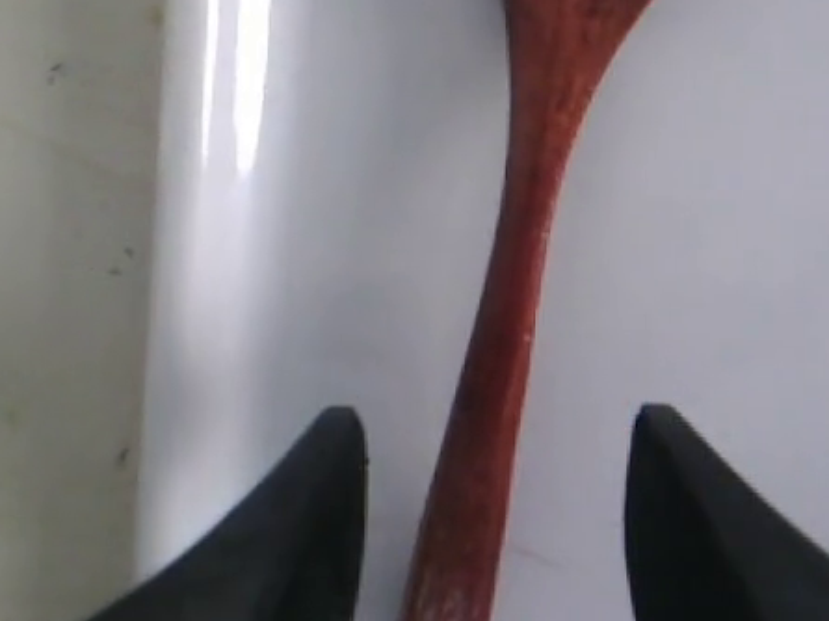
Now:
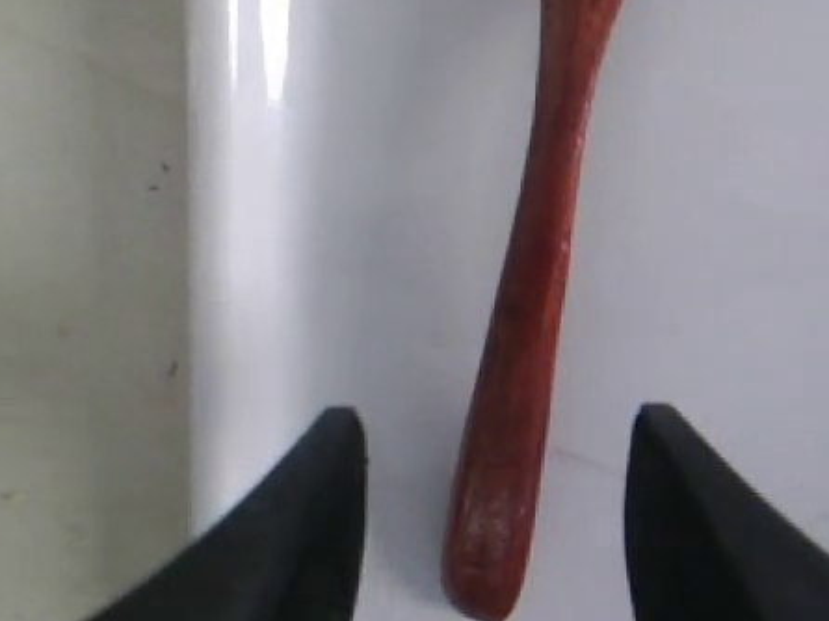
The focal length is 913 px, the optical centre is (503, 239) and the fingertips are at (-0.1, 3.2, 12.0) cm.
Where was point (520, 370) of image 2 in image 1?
[479, 464]
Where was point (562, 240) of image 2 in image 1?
[525, 332]
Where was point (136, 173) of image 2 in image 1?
[99, 252]
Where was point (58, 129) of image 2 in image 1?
[22, 209]
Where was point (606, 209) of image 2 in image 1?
[570, 303]
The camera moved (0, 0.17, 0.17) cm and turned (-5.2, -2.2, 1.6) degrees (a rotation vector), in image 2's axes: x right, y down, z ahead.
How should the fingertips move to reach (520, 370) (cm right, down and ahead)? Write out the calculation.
Match in image 1: (479, 464)
Lens distortion: small, but the shift is too small to rely on once the turn is undone
Depth by eye ≈ 15.6 cm
Right of the camera = (x - centre x) * depth / focal length = (520 - 503) * 15.6 / 913 = 0.3 cm
Down from the camera = (y - centre y) * depth / focal length = (370 - 239) * 15.6 / 913 = 2.2 cm
From the fingertips = (right, down, depth) - fingertips = (0.3, 2.2, 15.6) - (-0.1, 3.2, 12.0) = (0.4, -1.0, 3.6) cm
If I closed now, would that point be between the fingertips? no
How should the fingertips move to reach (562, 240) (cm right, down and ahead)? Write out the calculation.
Match in image 1: (525, 332)
Lens distortion: small
Without the rotation = (525, 332) rotated by (5.2, 2.2, -1.6) degrees = (561, 248)
Parallax in y = 248 - 240 = 8 px, too small to triangulate
Depth by eye ≈ 15.0 cm
Right of the camera = (x - centre x) * depth / focal length = (562 - 503) * 15.0 / 913 = 1.0 cm
Down from the camera = (y - centre y) * depth / focal length = (240 - 239) * 15.0 / 913 = 0.0 cm
From the fingertips = (right, down, depth) - fingertips = (1.0, 0.0, 15.0) - (-0.1, 3.2, 12.0) = (1.1, -3.2, 3.0) cm
If I closed now, would that point be between the fingertips? no
